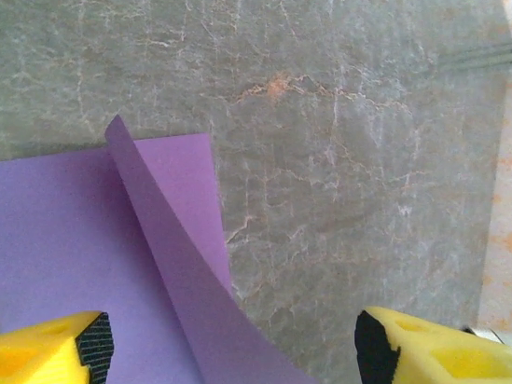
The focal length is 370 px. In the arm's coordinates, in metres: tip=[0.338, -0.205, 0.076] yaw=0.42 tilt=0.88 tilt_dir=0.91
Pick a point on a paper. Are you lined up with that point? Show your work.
Paper: at (66, 246)
Going straight down, the gripper lands at: (109, 276)
Offset right in the picture ≈ -0.016 m
Offset up in the picture ≈ 0.014 m
Picture right, in the arm's axes = (cos(yaw), sin(yaw)) = (cos(0.42), sin(0.42)) = (0.913, 0.408)
Picture up, in the arm's axes = (-sin(yaw), cos(yaw)) = (-0.408, 0.913)
Move = offset right × picture right + offset up × picture up = -0.016 × (0.913, 0.408) + 0.014 × (-0.408, 0.913) = (-0.020, 0.006) m
Goal = tip + move = (0.338, -0.205) + (-0.020, 0.006) = (0.318, -0.199) m
Distance to move = √((-0.020)² + 0.006²) = 0.021 m
Lined up (within 0.02 m)? 0.021 ≥ 0.02, so no
